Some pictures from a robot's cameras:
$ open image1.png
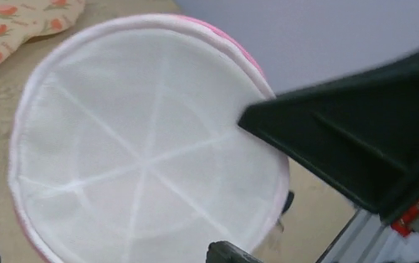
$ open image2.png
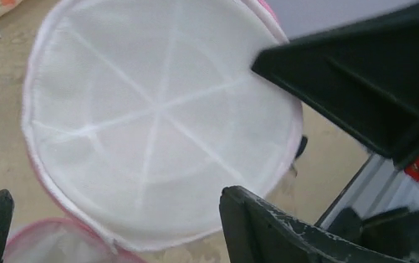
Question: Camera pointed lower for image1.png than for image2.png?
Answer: No.

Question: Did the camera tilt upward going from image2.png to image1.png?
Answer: Yes.

